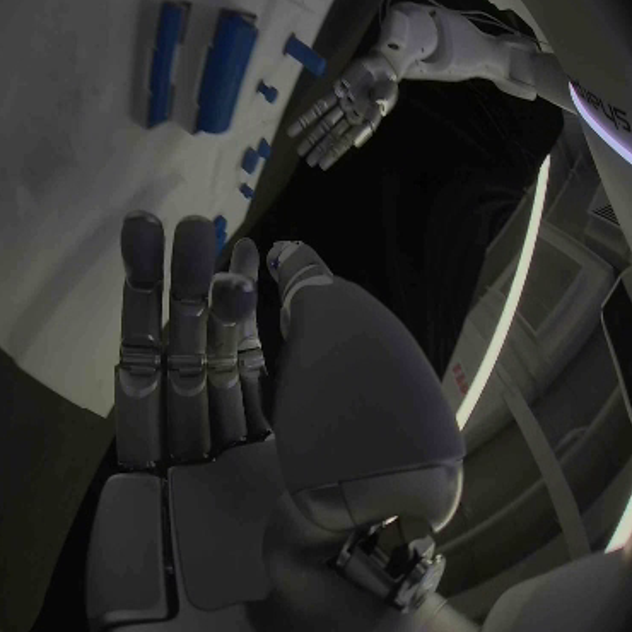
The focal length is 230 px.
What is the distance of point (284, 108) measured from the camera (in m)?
0.302

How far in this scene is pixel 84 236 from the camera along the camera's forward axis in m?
0.081

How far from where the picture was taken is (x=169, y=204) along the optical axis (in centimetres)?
15.9

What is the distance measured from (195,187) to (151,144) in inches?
3.41

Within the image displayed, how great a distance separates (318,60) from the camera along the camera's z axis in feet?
0.538

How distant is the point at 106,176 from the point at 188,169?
9.3 centimetres

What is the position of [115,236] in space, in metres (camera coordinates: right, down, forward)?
(-0.128, -0.041, 0.109)

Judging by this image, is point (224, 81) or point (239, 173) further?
point (239, 173)

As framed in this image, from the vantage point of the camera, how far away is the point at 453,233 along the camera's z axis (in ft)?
3.087

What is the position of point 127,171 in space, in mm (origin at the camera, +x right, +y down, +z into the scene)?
(-110, -69, 96)

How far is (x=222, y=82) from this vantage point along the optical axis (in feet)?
0.327

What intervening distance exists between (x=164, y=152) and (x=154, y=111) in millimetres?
48

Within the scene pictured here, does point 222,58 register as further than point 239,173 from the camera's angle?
No

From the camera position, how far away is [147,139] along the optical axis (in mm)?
101

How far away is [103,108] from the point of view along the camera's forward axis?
2.24 inches

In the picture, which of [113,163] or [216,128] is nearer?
[113,163]

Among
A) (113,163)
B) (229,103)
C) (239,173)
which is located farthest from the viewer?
(239,173)

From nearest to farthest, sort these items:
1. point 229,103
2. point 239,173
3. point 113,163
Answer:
point 113,163, point 229,103, point 239,173

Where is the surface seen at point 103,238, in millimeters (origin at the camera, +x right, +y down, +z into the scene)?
(-127, -37, 97)

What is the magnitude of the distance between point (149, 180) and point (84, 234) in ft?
0.189

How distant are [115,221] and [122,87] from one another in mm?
67

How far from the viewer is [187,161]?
15.5 centimetres
